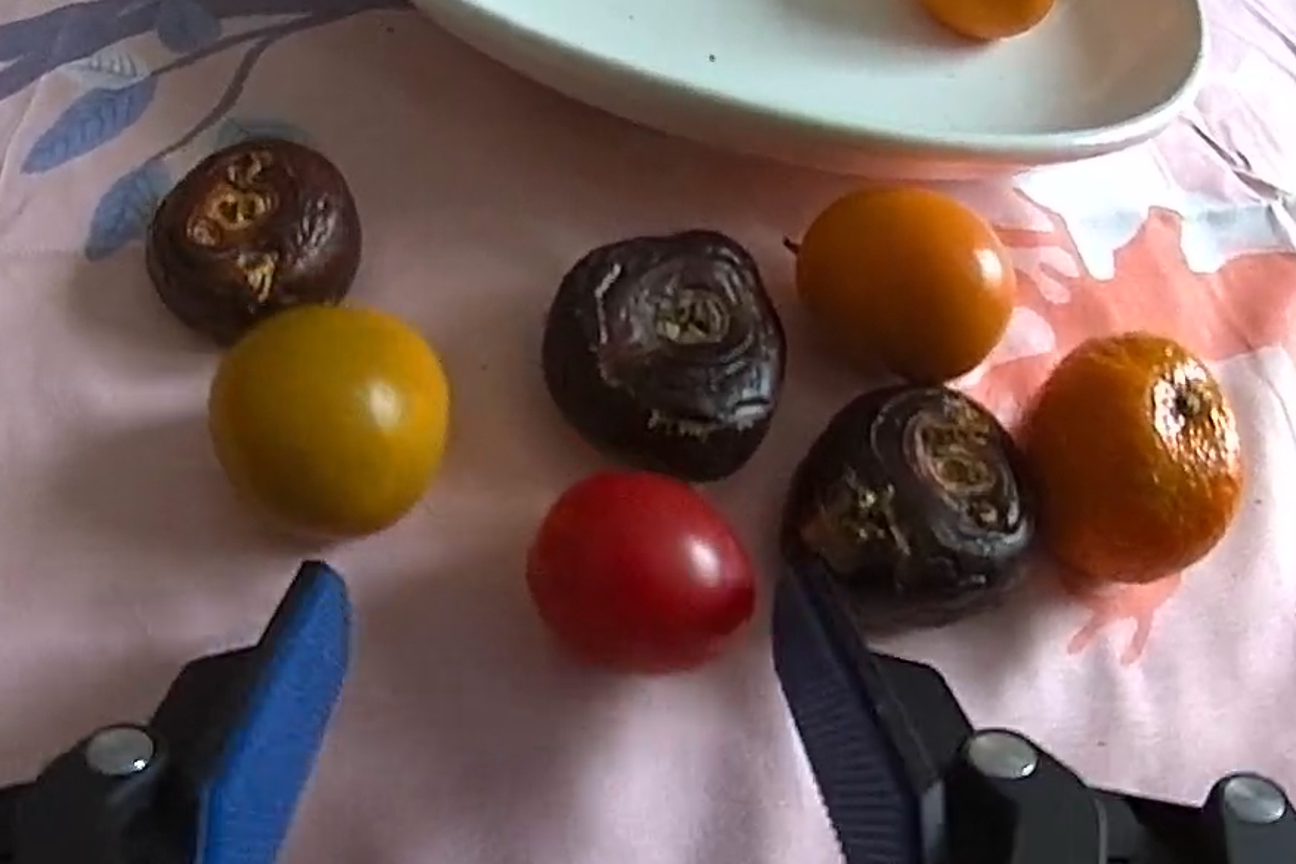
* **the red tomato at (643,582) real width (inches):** 1.2
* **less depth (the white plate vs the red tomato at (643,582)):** red tomato
